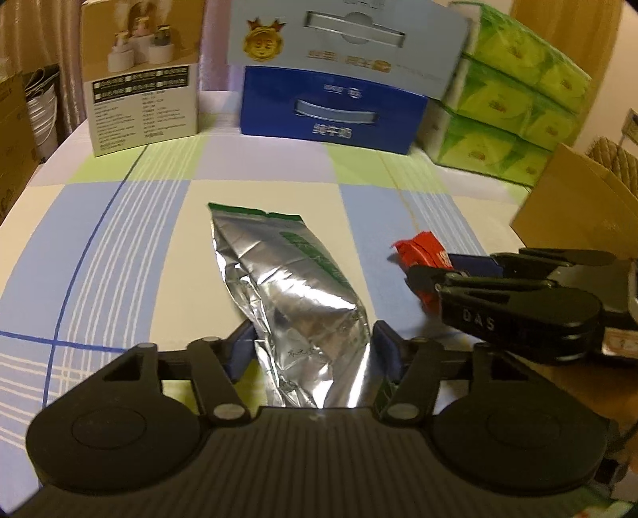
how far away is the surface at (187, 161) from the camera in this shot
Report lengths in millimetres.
279 mm
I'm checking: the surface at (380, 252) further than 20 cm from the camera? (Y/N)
Y
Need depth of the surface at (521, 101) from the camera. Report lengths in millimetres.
308 mm
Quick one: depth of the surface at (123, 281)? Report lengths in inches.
6.8 in
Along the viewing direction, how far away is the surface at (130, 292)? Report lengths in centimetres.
17.0 cm
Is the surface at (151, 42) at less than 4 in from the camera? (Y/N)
N
